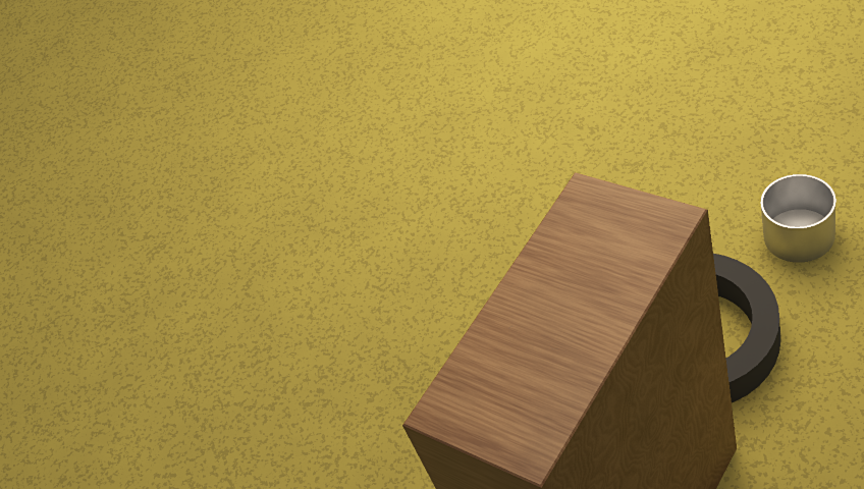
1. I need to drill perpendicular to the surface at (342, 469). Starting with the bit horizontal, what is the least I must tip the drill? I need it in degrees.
90°
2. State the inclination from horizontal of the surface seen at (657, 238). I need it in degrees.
0°
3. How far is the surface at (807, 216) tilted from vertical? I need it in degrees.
90°
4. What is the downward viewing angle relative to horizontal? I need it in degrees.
47°
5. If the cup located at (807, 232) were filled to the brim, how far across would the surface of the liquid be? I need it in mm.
45 millimetres
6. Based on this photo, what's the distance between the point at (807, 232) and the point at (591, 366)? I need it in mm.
315 millimetres
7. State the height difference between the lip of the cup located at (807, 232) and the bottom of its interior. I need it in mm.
34 millimetres
